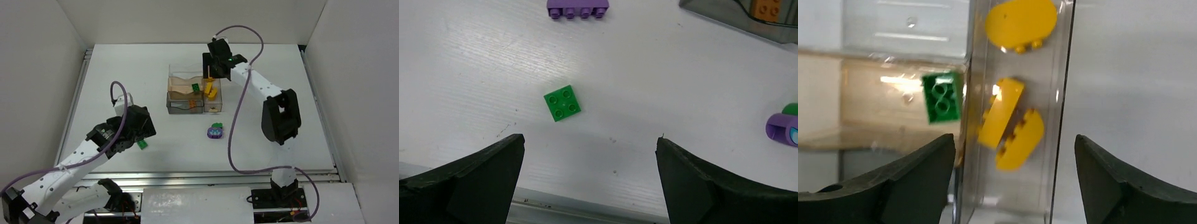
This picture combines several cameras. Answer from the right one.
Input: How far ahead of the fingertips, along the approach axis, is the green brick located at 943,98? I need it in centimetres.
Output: 8.6 centimetres
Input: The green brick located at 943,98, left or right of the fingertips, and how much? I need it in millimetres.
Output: left: 70 millimetres
